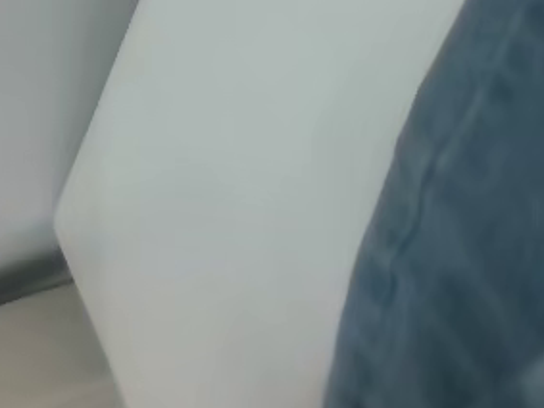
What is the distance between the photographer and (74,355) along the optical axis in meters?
1.002

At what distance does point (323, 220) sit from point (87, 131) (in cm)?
30.3

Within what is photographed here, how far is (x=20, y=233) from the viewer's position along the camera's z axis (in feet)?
2.769

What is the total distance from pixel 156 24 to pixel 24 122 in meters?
0.162

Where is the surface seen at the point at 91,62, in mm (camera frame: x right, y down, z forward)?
(-95, -75, 614)

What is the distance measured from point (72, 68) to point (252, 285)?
16.3cm

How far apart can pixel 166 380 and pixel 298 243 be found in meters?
0.321

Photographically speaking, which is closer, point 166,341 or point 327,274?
point 327,274

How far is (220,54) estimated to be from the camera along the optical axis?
18.32 inches

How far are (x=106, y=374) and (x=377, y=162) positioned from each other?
0.668m

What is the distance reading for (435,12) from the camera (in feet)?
1.020

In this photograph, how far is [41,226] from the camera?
0.843 metres

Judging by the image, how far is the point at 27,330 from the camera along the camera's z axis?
1.016 meters

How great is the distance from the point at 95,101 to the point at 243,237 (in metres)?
0.187

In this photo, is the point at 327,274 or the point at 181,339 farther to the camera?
the point at 181,339

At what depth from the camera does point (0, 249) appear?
2.824 feet

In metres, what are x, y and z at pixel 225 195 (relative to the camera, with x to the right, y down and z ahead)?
(-0.021, -0.004, 0.522)

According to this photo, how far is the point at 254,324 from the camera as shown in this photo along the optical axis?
1.815 ft

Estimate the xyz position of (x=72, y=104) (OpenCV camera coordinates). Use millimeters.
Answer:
(-112, -56, 656)

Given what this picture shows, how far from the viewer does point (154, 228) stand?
2.125 ft
